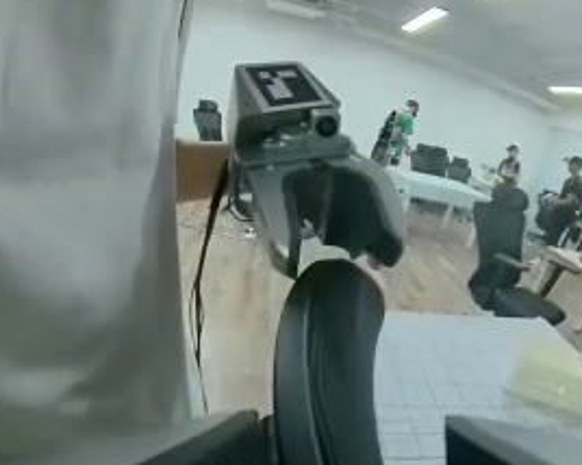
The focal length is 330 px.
the point at [489, 253] distance from lens: 1.9 m
d(the point at [448, 153], the point at [361, 9]): 3.0 m
d(the point at [239, 300], the point at [437, 42]): 5.6 m
